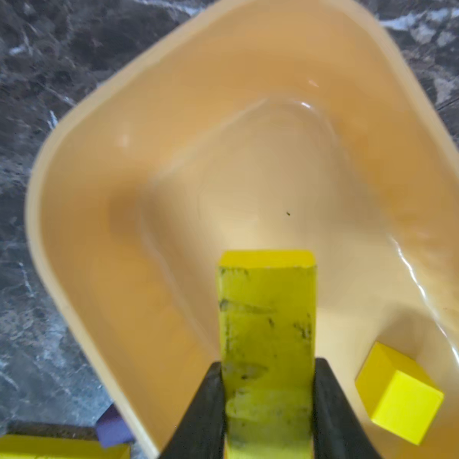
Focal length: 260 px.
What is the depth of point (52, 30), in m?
0.168
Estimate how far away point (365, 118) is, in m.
0.128
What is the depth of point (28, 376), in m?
0.177
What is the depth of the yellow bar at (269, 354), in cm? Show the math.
Real size ≈ 2.8 cm
Endpoints: (220, 354), (313, 354)
Apparent size = 313 − 220 = 93 px
Depth = focal length × real size / apparent size = 260 × 2.8 / 93 = 7.8 cm
